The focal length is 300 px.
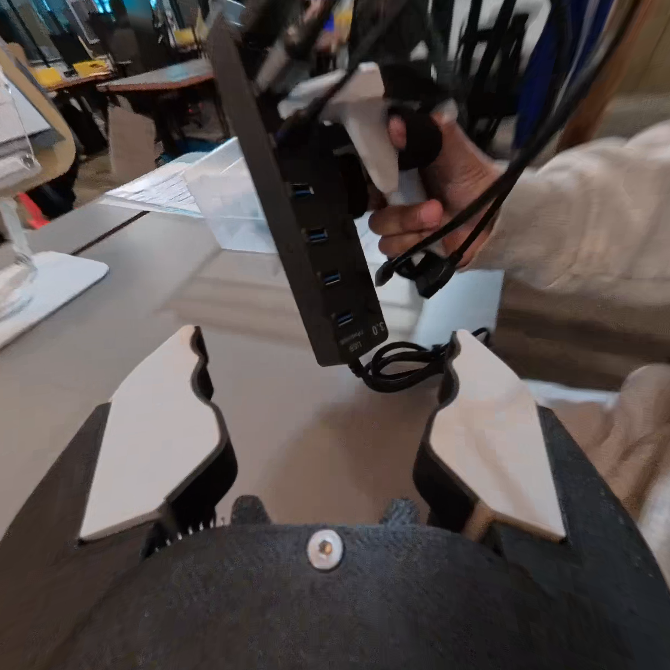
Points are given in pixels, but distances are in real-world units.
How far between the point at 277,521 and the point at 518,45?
2.189 meters

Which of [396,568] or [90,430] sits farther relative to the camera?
[90,430]

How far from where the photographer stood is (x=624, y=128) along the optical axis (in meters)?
2.615

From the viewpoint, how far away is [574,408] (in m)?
0.312

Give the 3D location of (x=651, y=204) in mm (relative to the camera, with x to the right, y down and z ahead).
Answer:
(209, -86, 207)

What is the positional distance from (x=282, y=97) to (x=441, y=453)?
16.3cm

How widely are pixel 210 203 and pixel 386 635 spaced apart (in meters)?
0.424

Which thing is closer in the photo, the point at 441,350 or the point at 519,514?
the point at 519,514

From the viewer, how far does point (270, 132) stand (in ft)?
0.461

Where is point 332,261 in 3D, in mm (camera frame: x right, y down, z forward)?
(-2, -38, 161)

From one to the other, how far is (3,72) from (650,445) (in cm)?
68.6

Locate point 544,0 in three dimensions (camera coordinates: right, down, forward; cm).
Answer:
(111.0, -178.0, 169.2)

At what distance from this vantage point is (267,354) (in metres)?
0.286

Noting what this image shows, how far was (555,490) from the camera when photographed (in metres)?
0.063

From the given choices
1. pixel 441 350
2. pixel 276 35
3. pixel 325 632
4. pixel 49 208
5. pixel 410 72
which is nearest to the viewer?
pixel 325 632

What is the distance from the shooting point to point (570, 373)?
42.78 inches

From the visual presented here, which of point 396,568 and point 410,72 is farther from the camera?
point 410,72

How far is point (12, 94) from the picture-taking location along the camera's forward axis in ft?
1.012

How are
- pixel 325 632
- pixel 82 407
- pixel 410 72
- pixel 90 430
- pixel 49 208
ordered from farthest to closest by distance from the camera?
pixel 49 208, pixel 82 407, pixel 410 72, pixel 90 430, pixel 325 632

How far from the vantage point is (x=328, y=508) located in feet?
0.626

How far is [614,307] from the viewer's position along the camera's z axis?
1270 mm

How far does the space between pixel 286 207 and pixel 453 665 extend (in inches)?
6.13

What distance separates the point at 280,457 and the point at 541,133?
235mm
